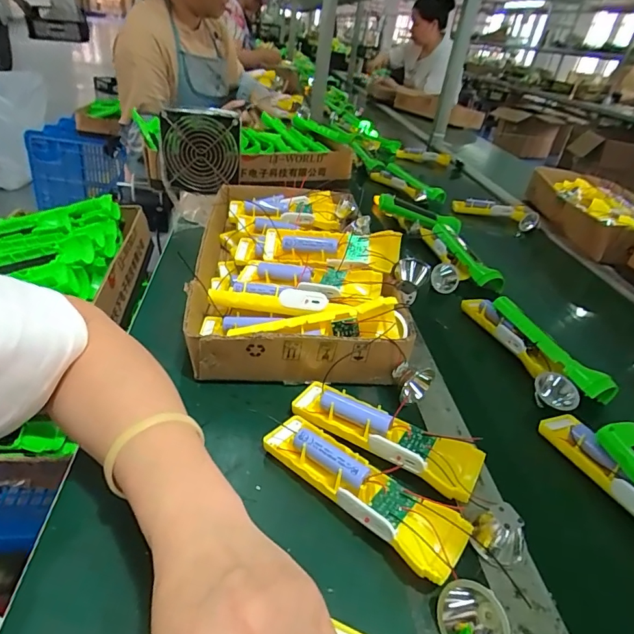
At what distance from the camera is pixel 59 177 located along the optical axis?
1.73 meters

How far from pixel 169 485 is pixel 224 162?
1.915 feet

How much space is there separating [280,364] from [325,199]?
36.3 cm

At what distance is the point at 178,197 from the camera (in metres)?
0.73

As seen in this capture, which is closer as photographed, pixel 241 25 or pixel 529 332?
pixel 529 332

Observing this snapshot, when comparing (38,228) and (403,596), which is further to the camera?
(38,228)

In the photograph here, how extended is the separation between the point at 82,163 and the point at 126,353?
5.627 feet

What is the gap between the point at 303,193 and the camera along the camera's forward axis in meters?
0.72

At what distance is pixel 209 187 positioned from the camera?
73.1cm

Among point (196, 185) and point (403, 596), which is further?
point (196, 185)

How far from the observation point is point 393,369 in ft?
1.46

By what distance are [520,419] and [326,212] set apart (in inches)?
15.53

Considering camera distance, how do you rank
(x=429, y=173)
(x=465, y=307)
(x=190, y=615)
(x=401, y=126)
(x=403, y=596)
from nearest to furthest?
(x=190, y=615) < (x=403, y=596) < (x=465, y=307) < (x=429, y=173) < (x=401, y=126)

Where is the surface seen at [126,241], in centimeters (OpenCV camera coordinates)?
(-29.1, -11.5, 69.1)

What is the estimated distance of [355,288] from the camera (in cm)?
50.4

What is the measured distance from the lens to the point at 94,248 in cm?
60.5

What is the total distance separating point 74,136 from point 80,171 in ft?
0.43

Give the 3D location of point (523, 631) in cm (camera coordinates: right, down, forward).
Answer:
(13.0, 19.8, 28.5)

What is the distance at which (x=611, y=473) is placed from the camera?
1.242 feet

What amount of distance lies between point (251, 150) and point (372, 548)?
778 mm

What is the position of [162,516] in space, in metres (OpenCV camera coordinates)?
(-0.080, 0.103, 0.233)

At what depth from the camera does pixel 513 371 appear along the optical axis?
0.53 metres

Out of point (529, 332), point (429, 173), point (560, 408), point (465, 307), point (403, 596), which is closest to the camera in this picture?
point (403, 596)
